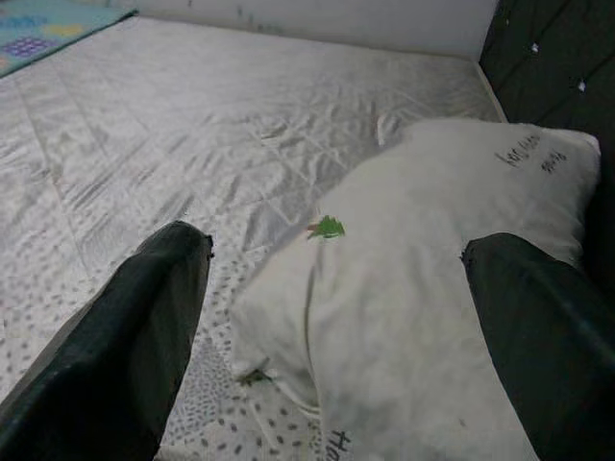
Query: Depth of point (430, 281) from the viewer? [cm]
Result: Looks like 34.5 cm.
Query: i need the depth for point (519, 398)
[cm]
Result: 8.1 cm, roughly.
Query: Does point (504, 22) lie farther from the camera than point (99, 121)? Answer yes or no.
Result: yes
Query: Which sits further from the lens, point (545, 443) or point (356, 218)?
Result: It would be point (356, 218).
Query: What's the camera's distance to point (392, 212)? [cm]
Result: 40.7 cm or so.
